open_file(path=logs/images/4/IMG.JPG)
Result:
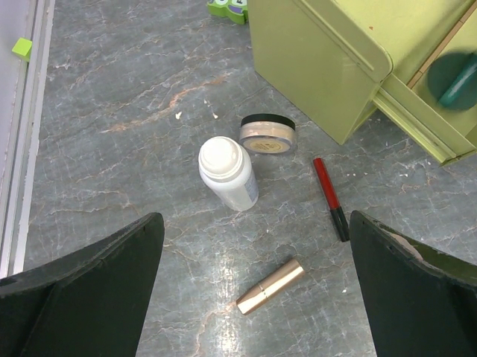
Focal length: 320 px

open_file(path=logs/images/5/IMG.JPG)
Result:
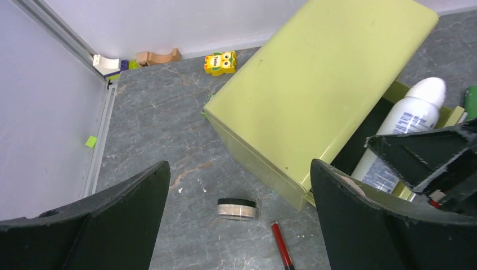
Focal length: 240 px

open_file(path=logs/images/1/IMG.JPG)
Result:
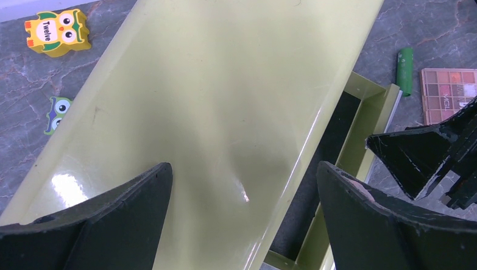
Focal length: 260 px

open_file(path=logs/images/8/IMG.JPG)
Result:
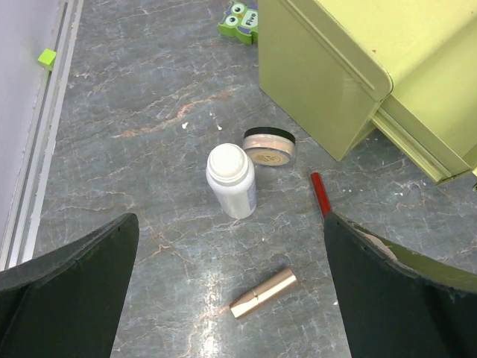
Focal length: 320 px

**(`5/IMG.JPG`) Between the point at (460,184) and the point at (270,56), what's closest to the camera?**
The point at (460,184) is closest.

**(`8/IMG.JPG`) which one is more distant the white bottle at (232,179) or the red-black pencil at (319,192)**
The farther one is the red-black pencil.

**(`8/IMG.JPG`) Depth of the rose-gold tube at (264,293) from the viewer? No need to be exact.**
14 inches.

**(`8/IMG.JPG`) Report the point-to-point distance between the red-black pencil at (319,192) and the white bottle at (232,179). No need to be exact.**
approx 6 inches

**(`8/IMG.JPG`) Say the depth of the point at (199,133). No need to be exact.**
17 inches from the camera.

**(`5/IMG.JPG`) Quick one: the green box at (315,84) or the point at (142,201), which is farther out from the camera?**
Farther: the green box at (315,84)

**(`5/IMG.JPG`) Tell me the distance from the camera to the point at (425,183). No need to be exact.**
8 inches or so.

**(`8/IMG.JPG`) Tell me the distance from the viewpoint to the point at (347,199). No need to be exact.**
I'd say 15 inches.

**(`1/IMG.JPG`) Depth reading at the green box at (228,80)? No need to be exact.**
Its depth is about 6 inches.

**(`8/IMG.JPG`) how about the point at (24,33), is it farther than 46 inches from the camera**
No.

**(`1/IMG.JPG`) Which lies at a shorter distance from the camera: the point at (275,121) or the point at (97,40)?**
The point at (275,121) is closest.

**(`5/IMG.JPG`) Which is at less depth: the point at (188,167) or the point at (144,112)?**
The point at (188,167), it seems.

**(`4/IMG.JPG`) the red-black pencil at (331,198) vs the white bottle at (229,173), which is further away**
The red-black pencil is the more distant one.

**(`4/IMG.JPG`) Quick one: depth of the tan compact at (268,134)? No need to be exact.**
13 inches, roughly.

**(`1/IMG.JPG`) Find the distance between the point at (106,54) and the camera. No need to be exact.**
It's 6 inches away.

